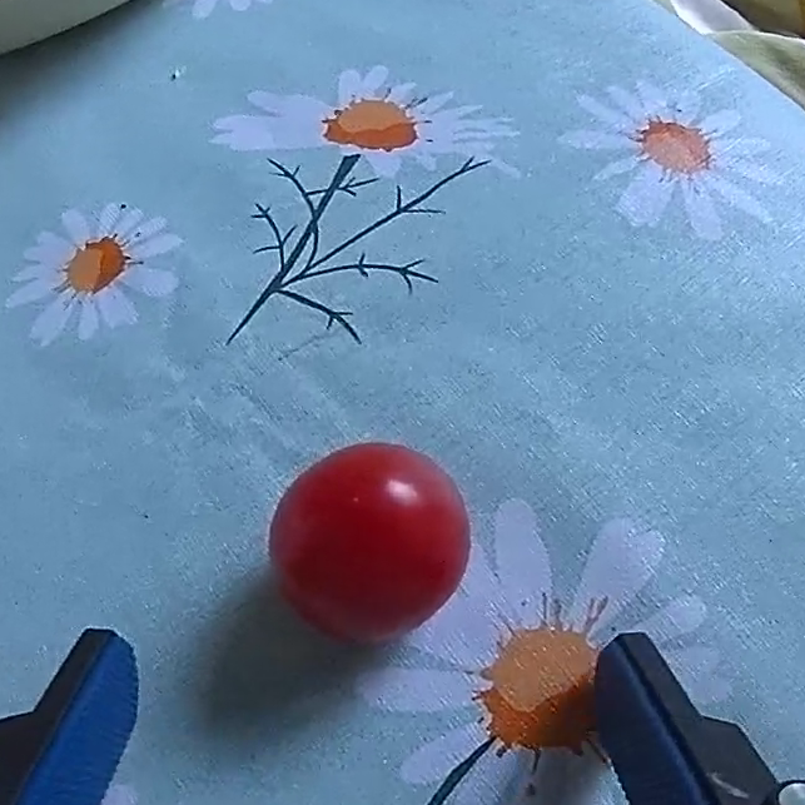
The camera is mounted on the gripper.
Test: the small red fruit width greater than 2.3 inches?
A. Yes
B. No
B. No
